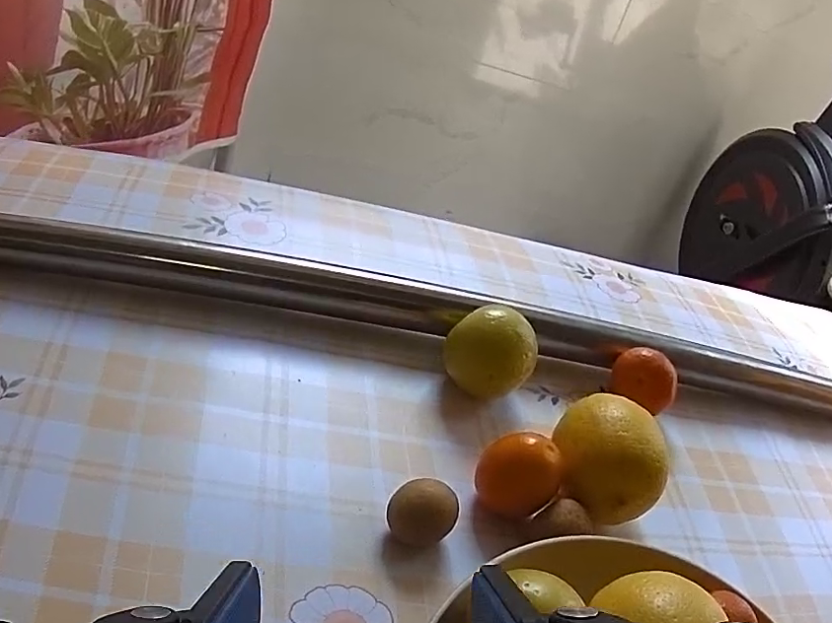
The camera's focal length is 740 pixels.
What does the small brown fruit @ <421, 511> measure across? A rough figure will do. Reply in plain English.
For the small brown fruit @ <421, 511>, the width is 3 cm.
In the actual world, the small brown fruit @ <421, 511> is how far from the large yellow fruit @ <613, 448>? A rough figure will do. Reply in plain English.
Taking depth into account, the small brown fruit @ <421, 511> and the large yellow fruit @ <613, 448> are 9 cm apart.
